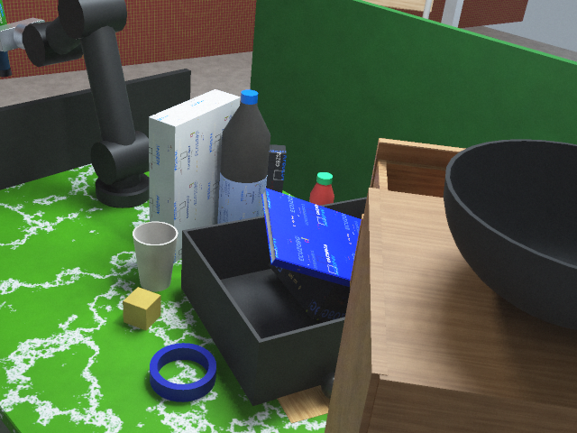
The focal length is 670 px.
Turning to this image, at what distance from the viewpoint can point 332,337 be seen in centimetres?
97.0

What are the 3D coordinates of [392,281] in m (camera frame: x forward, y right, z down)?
(0.460, 0.071, 0.044)

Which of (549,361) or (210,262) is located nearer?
(549,361)

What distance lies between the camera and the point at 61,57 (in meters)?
1.458

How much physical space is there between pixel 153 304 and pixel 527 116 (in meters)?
0.802

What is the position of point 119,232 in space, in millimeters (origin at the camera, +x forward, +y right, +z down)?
(1317, -335, 31)

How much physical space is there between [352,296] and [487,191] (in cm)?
15.5

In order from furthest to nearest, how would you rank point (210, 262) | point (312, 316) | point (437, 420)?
point (210, 262) > point (312, 316) > point (437, 420)

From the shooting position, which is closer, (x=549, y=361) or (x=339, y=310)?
(x=549, y=361)

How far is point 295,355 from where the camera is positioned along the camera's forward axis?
95.1 cm

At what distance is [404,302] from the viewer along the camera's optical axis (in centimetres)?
44.1

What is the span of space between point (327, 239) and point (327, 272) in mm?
77

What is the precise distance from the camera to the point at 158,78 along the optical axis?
1.593m

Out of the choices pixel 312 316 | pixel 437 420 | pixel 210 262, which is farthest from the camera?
pixel 210 262

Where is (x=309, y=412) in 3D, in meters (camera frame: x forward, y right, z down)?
(0.963, 0.030, 0.281)

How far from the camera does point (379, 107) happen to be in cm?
157.3

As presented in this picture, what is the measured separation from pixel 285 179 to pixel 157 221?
2.318 feet

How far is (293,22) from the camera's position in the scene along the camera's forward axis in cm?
167.8

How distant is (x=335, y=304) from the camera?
1.102 metres

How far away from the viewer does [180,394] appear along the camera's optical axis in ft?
3.107

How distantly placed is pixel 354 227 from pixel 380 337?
0.740 m

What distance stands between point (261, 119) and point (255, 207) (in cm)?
16.7
